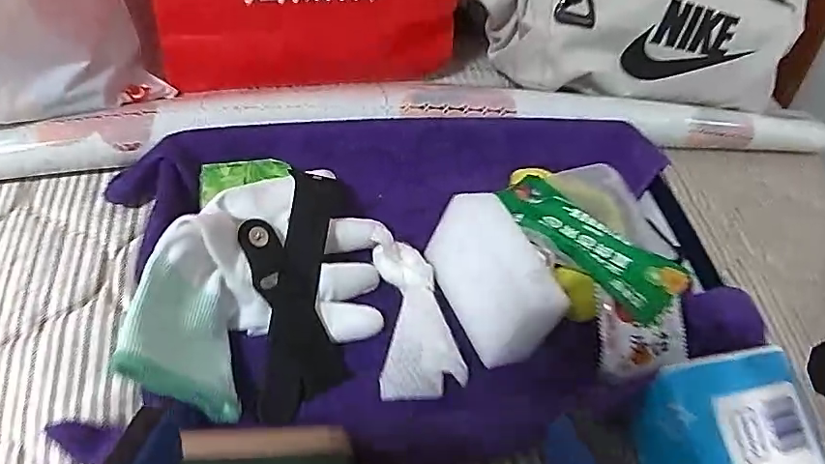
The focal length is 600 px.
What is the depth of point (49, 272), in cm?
32.9
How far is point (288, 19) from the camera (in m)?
0.402
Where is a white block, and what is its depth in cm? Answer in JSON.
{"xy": [497, 275], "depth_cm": 29.2}
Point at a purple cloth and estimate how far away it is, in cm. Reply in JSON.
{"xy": [425, 178], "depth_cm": 38.7}
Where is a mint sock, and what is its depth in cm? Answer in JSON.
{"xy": [171, 323], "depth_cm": 25.7}
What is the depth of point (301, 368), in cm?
28.9
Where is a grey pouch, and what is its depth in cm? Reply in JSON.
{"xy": [645, 14], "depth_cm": 40.0}
